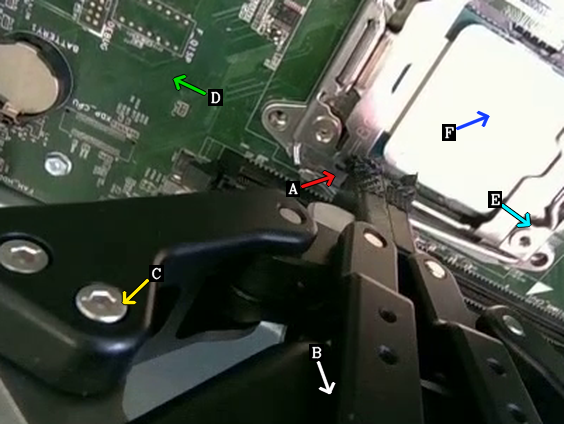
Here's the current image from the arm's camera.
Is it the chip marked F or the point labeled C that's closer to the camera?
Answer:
point labeled C
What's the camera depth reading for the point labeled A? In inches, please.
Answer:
6.4
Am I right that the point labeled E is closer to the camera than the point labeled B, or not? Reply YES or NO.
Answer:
NO.
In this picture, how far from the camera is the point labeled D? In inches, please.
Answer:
6.2
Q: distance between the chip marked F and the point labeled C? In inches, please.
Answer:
4.3
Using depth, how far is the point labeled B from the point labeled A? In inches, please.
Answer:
3.7
